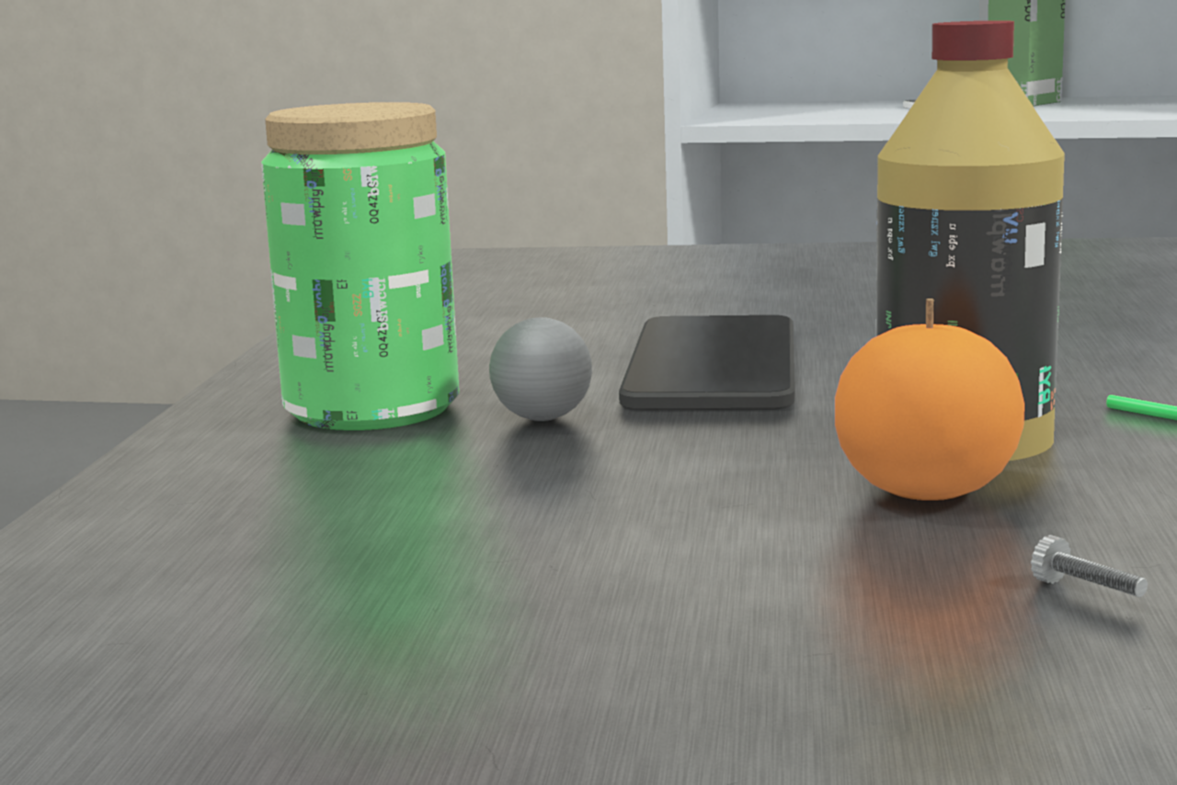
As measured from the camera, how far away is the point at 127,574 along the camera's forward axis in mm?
538

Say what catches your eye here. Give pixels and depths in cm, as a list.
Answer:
- jar (360, 264): 67.3 cm
- ball (541, 369): 67.6 cm

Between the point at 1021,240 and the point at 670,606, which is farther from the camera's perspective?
the point at 1021,240

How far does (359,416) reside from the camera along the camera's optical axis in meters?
0.689

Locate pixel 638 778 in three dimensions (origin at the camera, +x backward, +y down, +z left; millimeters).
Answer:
(-392, 93, -12)

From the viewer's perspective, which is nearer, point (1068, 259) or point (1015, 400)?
point (1015, 400)

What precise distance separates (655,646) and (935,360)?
0.156 metres

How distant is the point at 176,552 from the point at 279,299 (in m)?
0.167

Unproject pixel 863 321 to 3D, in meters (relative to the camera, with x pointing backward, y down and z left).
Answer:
(-0.866, -0.038, -0.146)

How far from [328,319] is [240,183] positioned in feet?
12.019

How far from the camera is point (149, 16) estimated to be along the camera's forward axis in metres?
4.159

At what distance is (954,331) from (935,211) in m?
0.055

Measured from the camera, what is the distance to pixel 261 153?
13.732 feet

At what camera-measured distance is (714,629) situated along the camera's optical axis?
477 mm

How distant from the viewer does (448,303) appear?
0.706 m

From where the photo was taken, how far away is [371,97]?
13.389 ft

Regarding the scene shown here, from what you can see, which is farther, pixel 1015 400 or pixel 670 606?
pixel 1015 400

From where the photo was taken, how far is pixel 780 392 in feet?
2.303
